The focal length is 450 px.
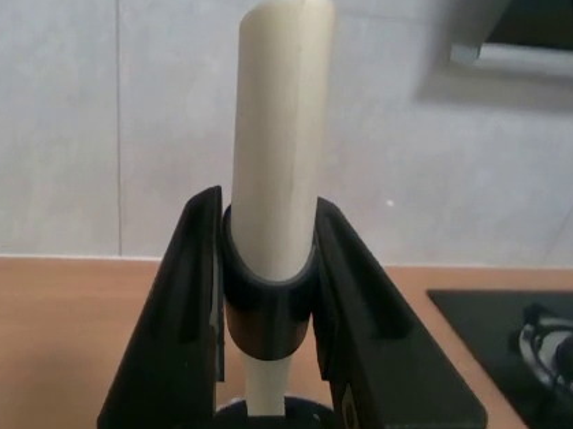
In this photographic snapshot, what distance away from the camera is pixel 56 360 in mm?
495

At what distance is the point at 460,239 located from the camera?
0.803 meters

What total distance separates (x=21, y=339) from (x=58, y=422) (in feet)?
0.439

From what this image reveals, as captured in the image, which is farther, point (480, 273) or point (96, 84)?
point (480, 273)

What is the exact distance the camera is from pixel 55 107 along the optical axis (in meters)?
0.576

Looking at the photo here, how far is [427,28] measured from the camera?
58.8 cm

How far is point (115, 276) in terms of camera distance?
0.651 m

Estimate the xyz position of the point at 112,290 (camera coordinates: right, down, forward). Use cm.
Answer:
(-25.4, 11.1, 62.3)

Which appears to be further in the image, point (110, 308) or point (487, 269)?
point (487, 269)

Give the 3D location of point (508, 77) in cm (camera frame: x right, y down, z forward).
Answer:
(30.1, -18.8, 65.2)

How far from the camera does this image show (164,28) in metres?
0.547

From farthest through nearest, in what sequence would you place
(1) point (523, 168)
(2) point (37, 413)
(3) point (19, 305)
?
1. (1) point (523, 168)
2. (3) point (19, 305)
3. (2) point (37, 413)

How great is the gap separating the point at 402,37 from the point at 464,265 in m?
0.438

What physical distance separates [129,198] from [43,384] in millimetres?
300

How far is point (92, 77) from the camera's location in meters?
0.561

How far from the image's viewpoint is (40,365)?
1.582 feet

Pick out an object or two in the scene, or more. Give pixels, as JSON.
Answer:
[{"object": "knife", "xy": [281, 114]}]

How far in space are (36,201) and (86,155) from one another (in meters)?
0.121
